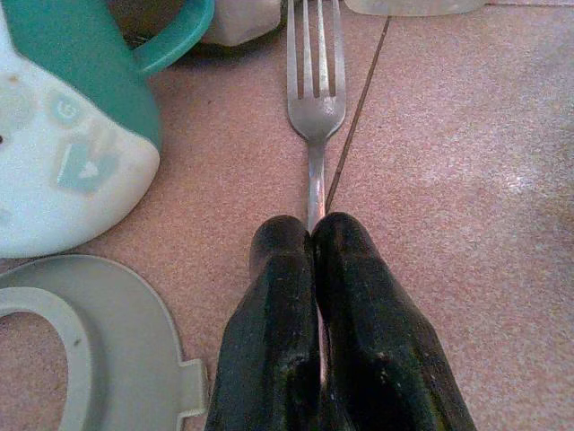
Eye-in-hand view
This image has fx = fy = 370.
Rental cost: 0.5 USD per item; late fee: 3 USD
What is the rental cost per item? 0.5 USD
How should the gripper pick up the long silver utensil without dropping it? Close both fingers firmly around the middle of its handle and lift it slowly, keeping it level.
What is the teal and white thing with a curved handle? A mug or jug
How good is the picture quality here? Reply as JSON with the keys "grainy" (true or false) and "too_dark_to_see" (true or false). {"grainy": true, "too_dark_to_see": false}
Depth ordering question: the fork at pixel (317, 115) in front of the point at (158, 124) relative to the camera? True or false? False.
